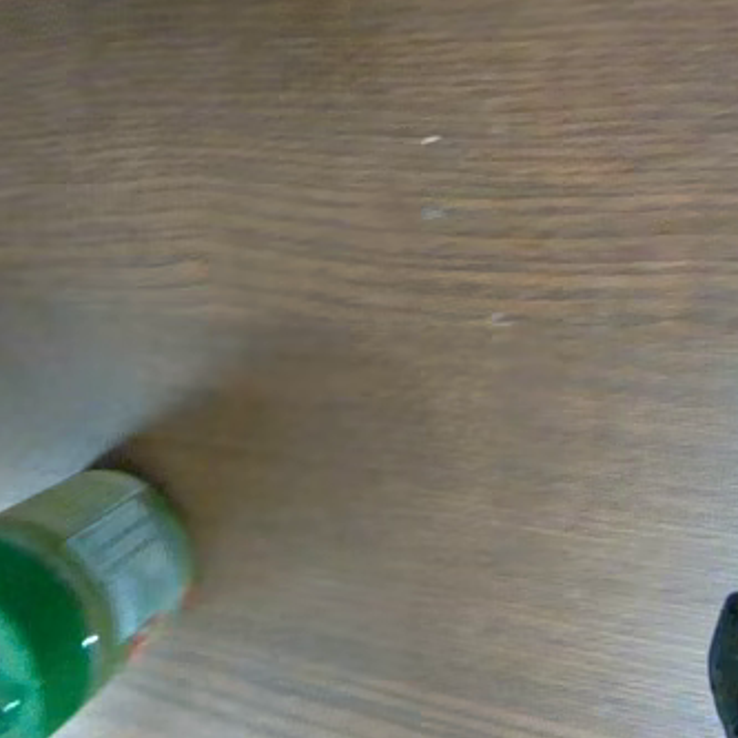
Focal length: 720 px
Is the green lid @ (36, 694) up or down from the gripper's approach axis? down
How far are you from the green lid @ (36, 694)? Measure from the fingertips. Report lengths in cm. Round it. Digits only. 14
